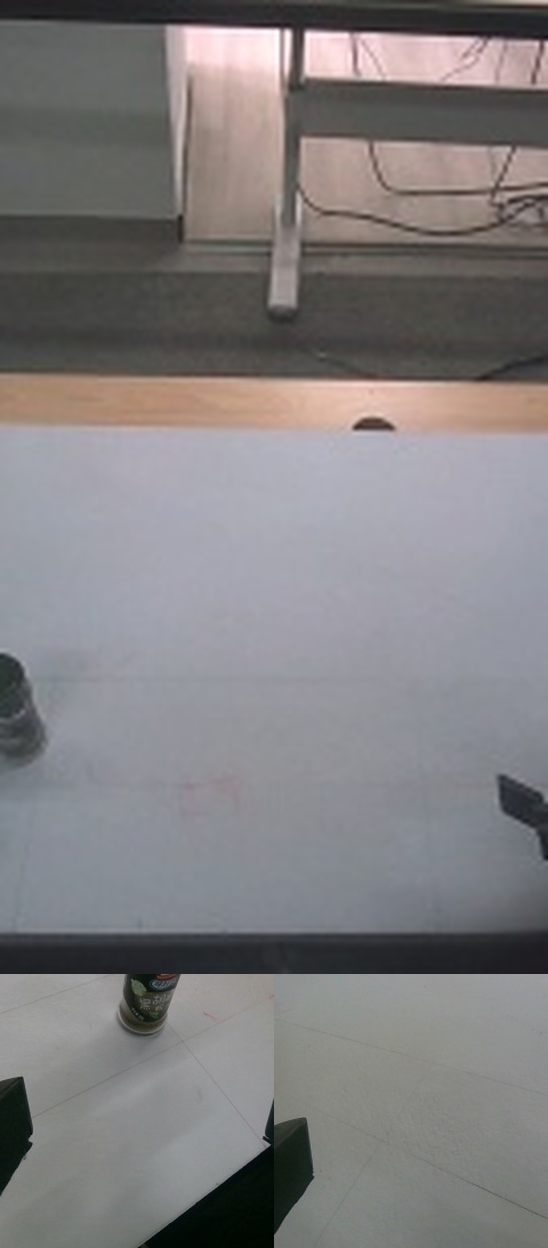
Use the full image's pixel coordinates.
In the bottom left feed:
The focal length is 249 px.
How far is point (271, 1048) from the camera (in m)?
0.220
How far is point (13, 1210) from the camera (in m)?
0.145
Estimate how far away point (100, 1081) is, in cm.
18.5
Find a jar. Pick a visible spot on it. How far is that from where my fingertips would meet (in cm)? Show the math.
Where the fingertips would meet: at (144, 1100), depth ≈ 10.8 cm
Jar: at (148, 1001), depth ≈ 17.3 cm
Forward = object depth - fingertip depth = 17.3 - 10.8 = 6.5 cm
Right of the fingertips ≈ 0.6 cm
Down from the fingertips ≈ -7.2 cm
Total distance = √(forward² + right² + down²) = √(6.5² + 0.6² + (-7.2)²) = 9.7 cm
